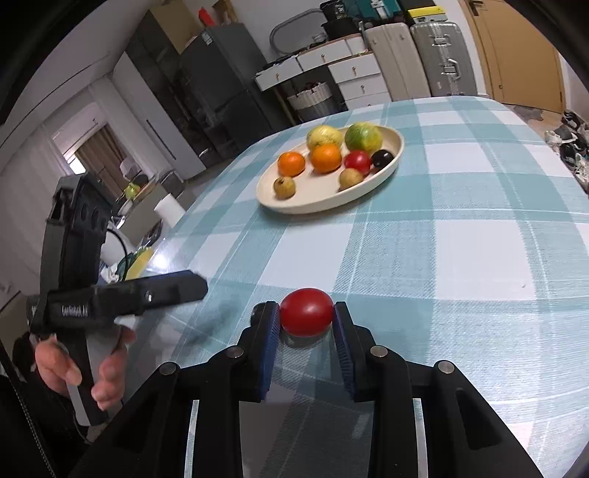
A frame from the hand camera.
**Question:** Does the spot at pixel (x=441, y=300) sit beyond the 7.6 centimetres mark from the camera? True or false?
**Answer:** True.

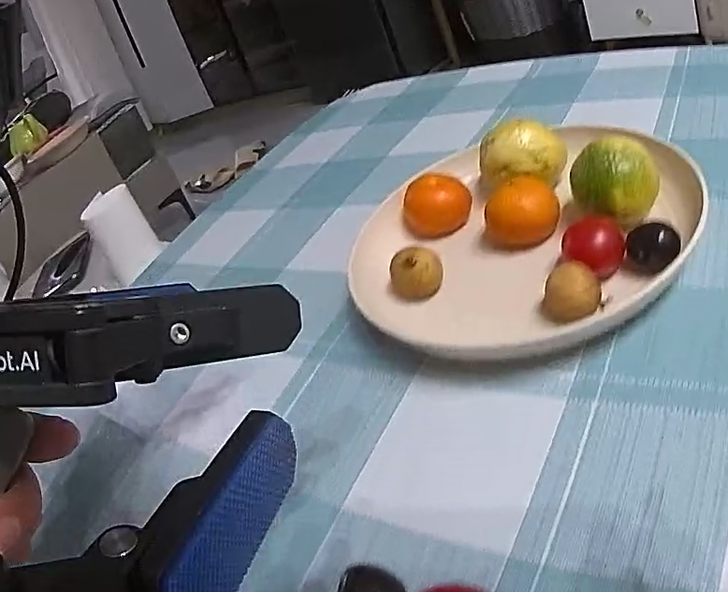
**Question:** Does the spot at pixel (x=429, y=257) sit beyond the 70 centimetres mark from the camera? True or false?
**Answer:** False.

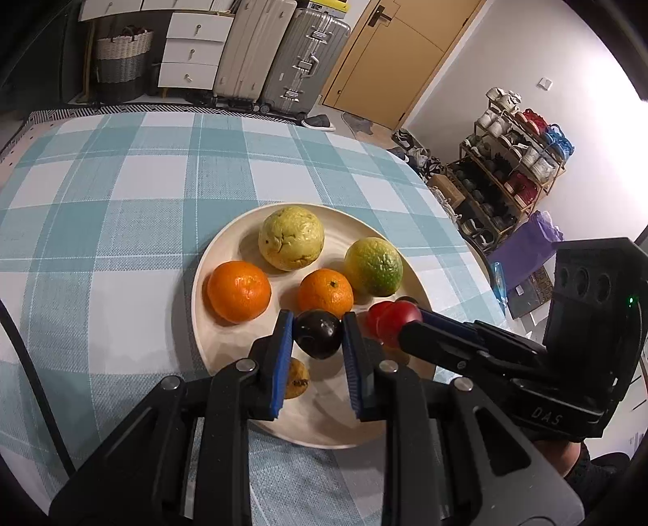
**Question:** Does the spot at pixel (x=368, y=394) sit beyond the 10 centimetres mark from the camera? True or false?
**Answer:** False.

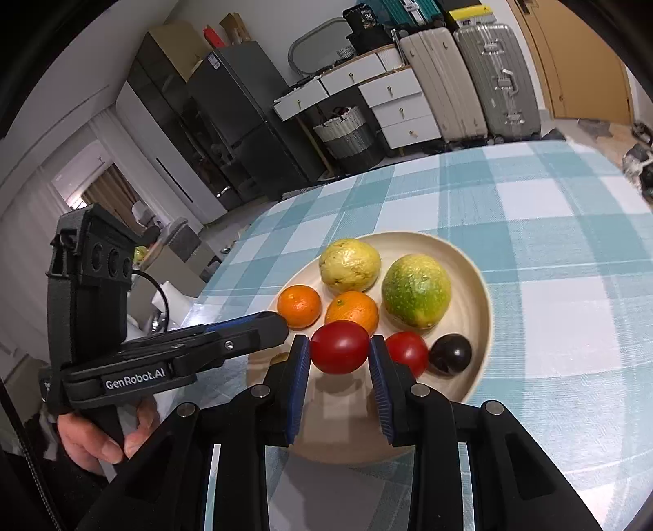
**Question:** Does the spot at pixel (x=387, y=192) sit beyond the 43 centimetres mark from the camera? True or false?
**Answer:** False.

